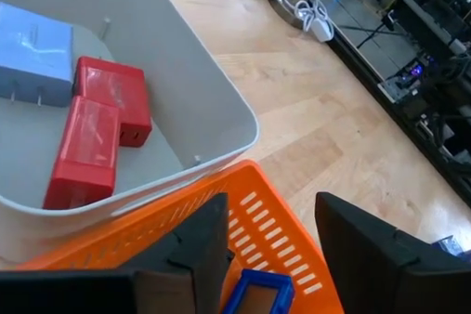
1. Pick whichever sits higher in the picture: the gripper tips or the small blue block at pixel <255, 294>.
The gripper tips
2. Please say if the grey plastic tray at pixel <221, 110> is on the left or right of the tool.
Left
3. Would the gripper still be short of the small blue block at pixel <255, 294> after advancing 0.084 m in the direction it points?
Nope
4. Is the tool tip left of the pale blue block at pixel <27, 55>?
Nope
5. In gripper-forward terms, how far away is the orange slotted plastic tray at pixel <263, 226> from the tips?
3.0 in
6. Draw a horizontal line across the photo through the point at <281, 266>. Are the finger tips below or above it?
Above
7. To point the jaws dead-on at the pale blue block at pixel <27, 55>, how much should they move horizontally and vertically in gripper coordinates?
Left: 5.7 in / up: 1.9 in
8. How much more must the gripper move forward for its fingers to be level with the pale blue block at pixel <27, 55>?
3.8 in
